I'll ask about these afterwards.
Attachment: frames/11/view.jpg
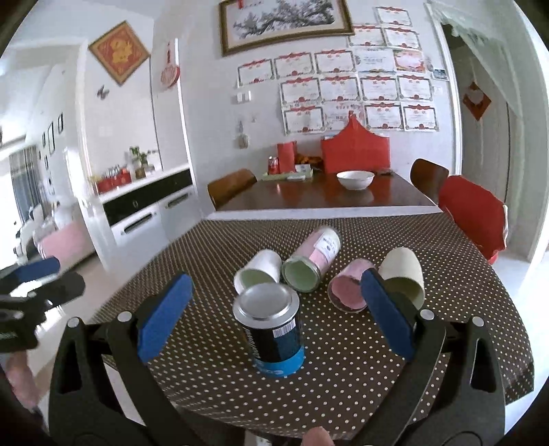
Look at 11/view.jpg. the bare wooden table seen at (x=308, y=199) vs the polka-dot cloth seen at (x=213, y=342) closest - The polka-dot cloth
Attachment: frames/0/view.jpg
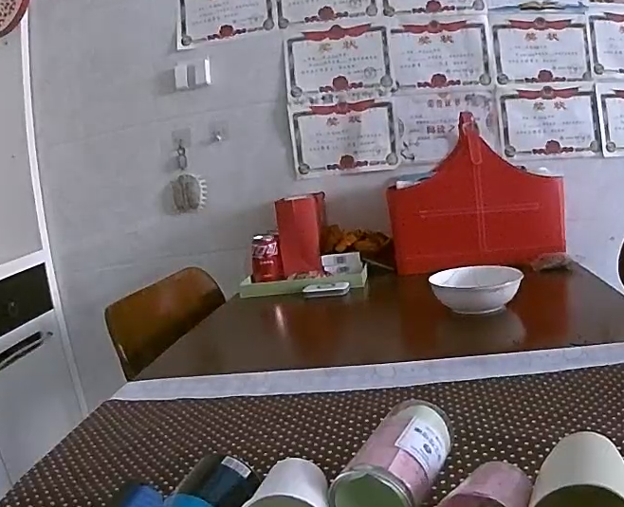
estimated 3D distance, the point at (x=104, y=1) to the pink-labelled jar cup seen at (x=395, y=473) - 166.3 centimeters
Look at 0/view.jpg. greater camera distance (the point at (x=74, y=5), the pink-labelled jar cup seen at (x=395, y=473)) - The point at (x=74, y=5)
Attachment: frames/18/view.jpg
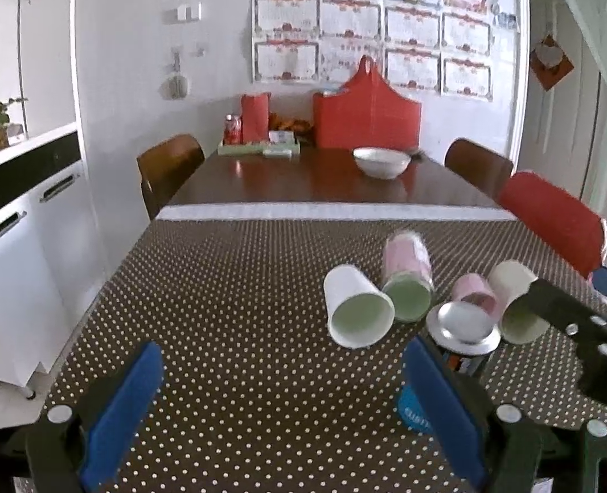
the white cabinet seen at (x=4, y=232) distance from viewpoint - 86.9 centimeters
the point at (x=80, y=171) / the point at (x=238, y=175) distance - 97.0 centimeters
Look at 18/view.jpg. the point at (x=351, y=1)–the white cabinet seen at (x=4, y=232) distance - 159.7 centimeters
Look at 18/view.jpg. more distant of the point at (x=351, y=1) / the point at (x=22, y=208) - The point at (x=351, y=1)
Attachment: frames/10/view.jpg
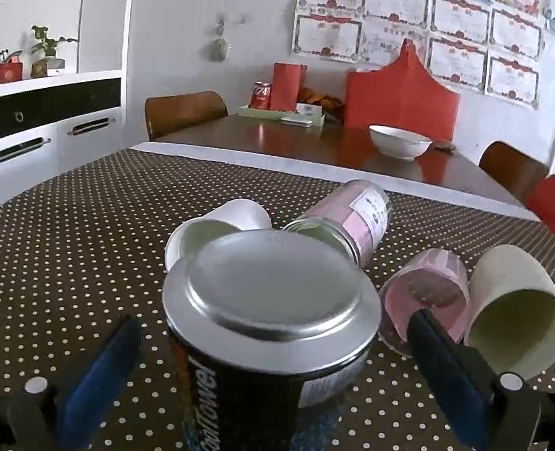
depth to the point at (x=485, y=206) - 51.9 centimeters
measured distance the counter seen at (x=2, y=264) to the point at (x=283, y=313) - 30.8 centimeters
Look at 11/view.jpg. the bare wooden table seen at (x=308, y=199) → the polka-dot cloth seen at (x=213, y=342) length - 64.9 centimeters
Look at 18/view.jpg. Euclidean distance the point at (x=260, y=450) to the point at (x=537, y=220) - 90.0 centimeters
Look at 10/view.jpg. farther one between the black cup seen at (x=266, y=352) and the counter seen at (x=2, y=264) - The counter
